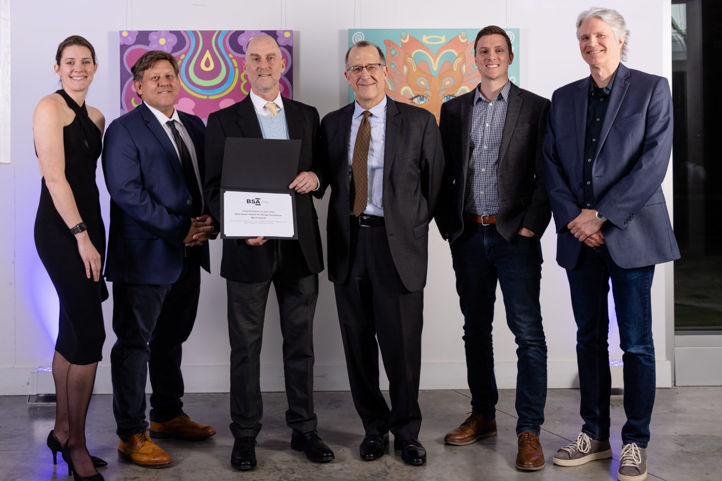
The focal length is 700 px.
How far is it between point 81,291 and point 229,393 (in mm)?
1792

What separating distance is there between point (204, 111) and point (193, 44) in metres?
0.43

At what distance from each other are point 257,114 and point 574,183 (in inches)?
59.7

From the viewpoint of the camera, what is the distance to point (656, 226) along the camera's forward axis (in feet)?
10.1

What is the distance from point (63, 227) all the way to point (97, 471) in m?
1.12

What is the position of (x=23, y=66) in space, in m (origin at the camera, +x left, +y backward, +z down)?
(2.19, -4.50, -1.13)

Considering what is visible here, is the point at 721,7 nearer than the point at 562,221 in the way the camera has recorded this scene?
No

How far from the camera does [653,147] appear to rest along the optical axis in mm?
3047

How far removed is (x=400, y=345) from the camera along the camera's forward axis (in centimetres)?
335

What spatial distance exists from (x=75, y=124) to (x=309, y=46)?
186 centimetres

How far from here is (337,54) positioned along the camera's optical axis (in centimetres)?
455

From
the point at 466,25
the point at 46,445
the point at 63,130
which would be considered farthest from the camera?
the point at 466,25

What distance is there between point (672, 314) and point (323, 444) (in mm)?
2673

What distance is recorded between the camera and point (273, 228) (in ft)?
10.4

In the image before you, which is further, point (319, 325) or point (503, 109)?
point (319, 325)

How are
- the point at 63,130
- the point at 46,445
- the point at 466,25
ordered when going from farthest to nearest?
the point at 466,25
the point at 46,445
the point at 63,130

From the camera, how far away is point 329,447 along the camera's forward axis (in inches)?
138

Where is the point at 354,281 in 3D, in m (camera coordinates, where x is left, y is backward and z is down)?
(0.03, -3.36, 0.20)

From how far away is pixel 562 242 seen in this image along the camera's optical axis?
328 centimetres

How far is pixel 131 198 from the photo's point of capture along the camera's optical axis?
10.5 ft

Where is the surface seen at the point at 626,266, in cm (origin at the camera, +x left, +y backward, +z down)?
(-116, -306, 11)

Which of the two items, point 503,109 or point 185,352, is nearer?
point 503,109

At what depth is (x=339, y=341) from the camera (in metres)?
4.69
